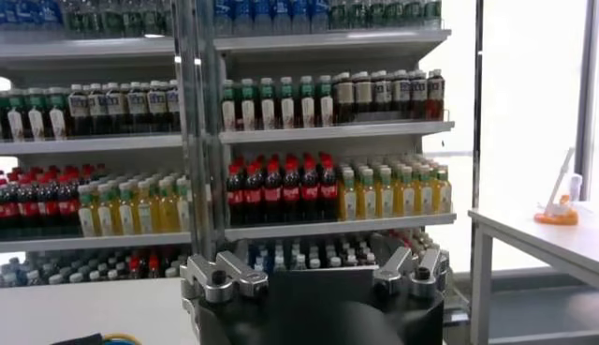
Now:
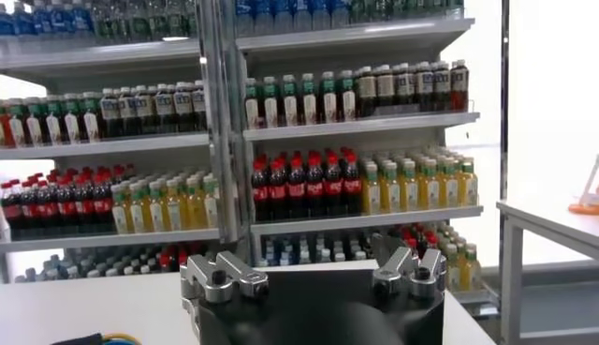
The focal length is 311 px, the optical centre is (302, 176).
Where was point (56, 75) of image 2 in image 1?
[20, 68]
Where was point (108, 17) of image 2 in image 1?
[78, 10]
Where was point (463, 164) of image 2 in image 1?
[438, 172]
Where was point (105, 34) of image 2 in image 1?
[75, 27]
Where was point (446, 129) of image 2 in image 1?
[423, 137]
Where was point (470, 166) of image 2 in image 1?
[444, 174]
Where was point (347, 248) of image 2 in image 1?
[323, 254]
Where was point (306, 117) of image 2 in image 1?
[284, 121]
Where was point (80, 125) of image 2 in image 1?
[46, 121]
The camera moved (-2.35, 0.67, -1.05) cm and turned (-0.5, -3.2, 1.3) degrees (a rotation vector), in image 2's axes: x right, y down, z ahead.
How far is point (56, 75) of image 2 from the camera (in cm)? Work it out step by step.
Match in image 1: (20, 68)
Lens distortion: small
Without the rotation = (20, 68) rotated by (0.5, 3.2, -1.3) degrees = (47, 76)
Shift in x = 47 − 56 = -9 px, too small to triangulate
Depth ≈ 135.1 cm
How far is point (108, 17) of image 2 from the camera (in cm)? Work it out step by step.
Match in image 1: (78, 10)
Lens distortion: small
Without the rotation = (78, 10) rotated by (0.5, 3.2, -1.3) degrees = (99, 18)
Shift in x = 99 − 108 = -9 px, too small to triangulate
Depth ≈ 116.4 cm
